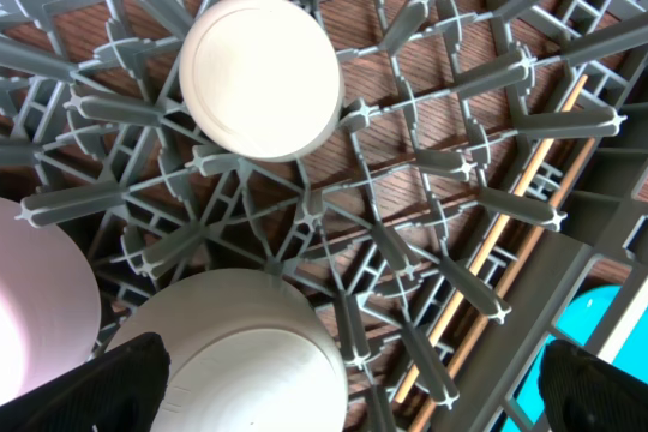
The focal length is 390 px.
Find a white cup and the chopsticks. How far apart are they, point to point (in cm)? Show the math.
White cup: pixel (261, 78), depth ≈ 13.7 cm
Chopsticks: pixel (490, 241), depth ≈ 25.7 cm
Difference across the image ≈ 13.8 cm
Depth difference = 25.7 − 13.7 = 12.0 cm
Distance = √(difference across the image² + depth difference²) = √(13.8² + 12.0²) = 18.3 cm
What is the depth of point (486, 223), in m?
0.262
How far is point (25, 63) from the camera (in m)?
0.201
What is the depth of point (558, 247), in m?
0.246
